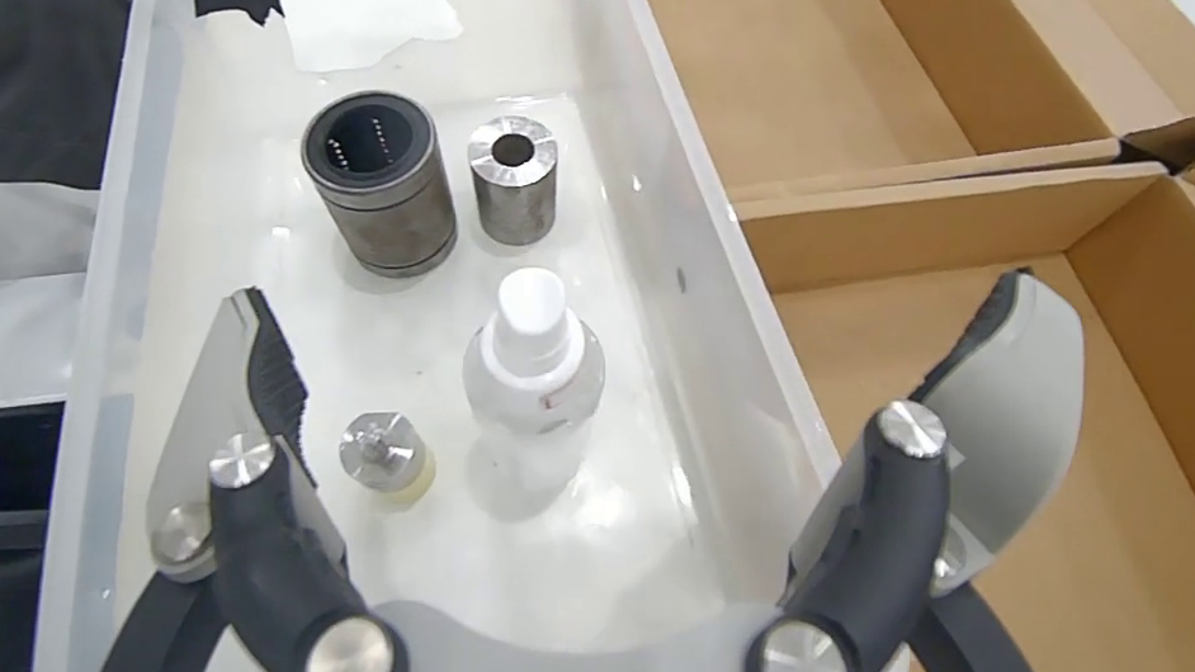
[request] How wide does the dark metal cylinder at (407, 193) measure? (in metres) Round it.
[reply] 0.05 m
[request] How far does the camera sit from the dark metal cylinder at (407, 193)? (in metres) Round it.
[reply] 0.24 m
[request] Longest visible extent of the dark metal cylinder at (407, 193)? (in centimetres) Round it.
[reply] 8 cm
